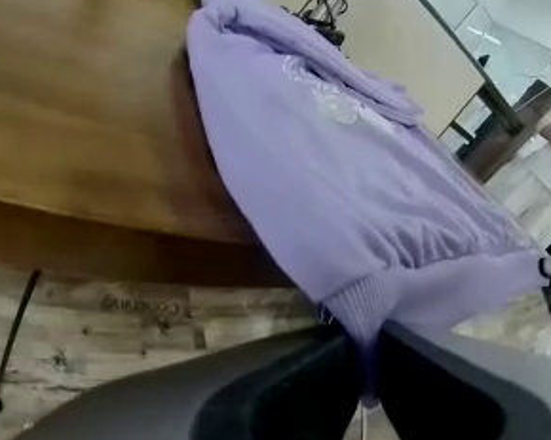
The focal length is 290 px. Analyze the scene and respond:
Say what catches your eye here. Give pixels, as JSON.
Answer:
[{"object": "ribbed hem", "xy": [365, 302]}]

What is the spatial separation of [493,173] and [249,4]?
157.1cm

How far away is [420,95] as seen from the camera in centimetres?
74.2

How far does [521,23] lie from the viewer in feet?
7.545

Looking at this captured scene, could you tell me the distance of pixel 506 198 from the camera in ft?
3.460

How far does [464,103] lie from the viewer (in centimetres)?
78.8

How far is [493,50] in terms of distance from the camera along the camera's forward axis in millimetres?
2752

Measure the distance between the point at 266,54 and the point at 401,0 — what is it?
0.547 m

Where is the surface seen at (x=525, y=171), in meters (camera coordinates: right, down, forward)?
(1.131, -0.201, 0.976)

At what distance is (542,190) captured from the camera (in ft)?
2.987

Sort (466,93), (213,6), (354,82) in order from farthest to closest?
(466,93)
(354,82)
(213,6)

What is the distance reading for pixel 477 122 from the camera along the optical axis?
103.4cm

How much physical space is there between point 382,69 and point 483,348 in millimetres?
768

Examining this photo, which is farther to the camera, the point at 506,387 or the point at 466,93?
the point at 466,93

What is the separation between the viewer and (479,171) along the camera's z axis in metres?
1.254

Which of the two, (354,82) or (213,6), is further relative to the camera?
(354,82)

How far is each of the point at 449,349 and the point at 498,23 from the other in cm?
476.0

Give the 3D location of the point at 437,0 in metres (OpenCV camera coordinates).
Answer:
(1.929, -2.843, 2.623)
